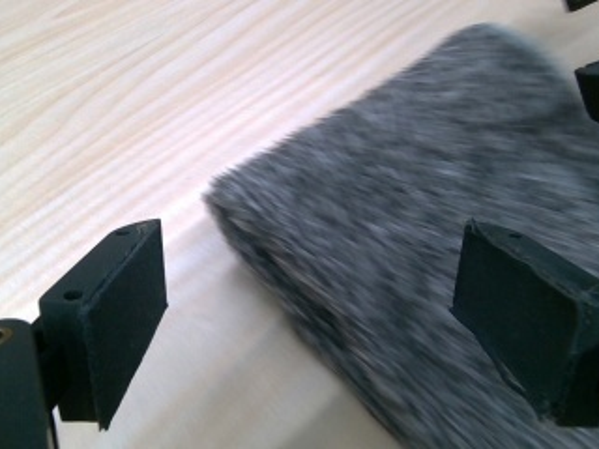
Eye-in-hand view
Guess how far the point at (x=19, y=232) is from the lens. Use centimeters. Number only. 15
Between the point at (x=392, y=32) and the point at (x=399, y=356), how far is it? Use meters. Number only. 0.17
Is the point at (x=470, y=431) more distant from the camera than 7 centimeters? Yes
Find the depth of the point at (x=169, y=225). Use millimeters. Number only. 153
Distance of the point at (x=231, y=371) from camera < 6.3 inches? Yes
